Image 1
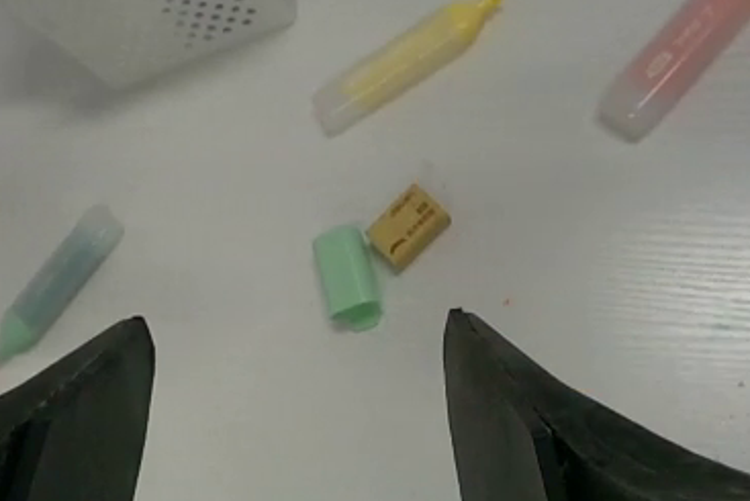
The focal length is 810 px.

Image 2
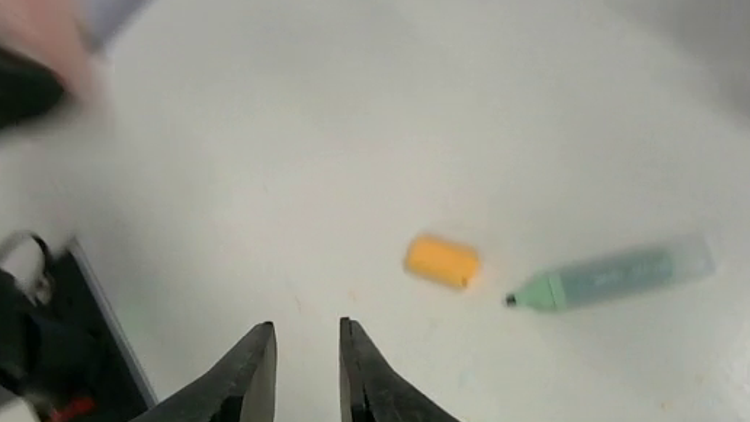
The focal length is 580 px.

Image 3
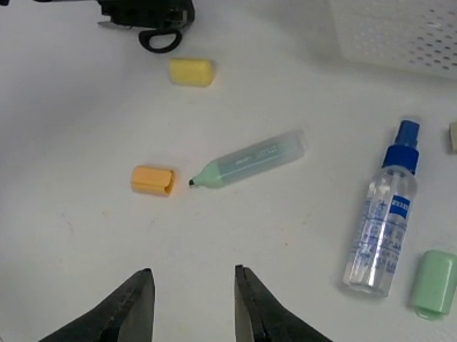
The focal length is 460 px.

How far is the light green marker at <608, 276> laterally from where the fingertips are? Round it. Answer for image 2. 6 inches to the right
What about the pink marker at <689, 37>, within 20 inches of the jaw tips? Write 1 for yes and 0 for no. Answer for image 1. 1
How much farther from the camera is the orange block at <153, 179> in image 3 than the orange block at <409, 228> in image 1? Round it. 2 inches
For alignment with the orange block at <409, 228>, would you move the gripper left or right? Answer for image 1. Right
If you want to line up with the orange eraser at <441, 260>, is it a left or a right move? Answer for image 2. Right
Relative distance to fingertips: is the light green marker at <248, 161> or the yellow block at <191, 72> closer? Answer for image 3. The light green marker
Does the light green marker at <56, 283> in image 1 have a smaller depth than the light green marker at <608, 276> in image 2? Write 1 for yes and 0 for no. 0
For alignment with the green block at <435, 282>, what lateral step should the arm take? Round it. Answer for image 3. 6 inches to the right
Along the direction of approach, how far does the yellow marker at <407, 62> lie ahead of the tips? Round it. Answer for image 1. 9 inches
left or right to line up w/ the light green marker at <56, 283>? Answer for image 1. Left
